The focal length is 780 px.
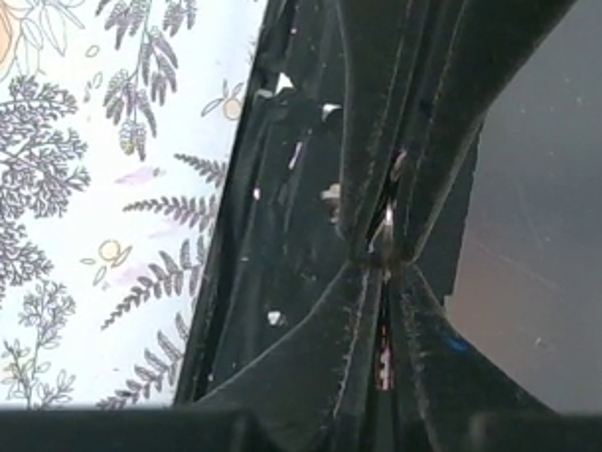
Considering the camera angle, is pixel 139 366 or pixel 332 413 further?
pixel 139 366

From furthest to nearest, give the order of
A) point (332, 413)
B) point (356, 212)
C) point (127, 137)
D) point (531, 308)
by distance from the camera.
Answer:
1. point (531, 308)
2. point (127, 137)
3. point (356, 212)
4. point (332, 413)

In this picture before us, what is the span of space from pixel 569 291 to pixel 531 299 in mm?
33

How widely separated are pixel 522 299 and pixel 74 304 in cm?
23.5

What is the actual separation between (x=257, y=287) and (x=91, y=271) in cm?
6.8

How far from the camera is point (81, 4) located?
281 mm

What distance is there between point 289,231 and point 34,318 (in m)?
0.11

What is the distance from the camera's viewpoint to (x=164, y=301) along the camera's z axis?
11.92 inches

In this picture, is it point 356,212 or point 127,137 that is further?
point 127,137

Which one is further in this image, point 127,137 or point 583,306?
point 583,306

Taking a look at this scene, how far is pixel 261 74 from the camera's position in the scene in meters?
0.32

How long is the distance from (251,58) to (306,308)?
0.11 metres

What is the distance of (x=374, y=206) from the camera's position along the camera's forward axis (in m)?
0.12

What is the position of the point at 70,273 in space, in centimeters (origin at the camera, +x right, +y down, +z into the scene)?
(-8.0, 1.6, 28.4)

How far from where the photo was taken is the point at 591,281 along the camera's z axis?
1.454 feet

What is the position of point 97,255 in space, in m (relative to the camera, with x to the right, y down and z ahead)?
(-0.072, 0.010, 0.289)

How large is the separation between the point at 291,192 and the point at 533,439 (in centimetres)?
30.1

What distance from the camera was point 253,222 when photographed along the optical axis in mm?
324

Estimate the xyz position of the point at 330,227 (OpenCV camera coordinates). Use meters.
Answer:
(0.014, 0.001, 0.343)

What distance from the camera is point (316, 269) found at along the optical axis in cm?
34.2

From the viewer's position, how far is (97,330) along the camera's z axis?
0.29 metres

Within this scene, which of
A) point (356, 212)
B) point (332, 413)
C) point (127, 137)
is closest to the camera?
point (332, 413)

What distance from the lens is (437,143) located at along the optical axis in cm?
10.9
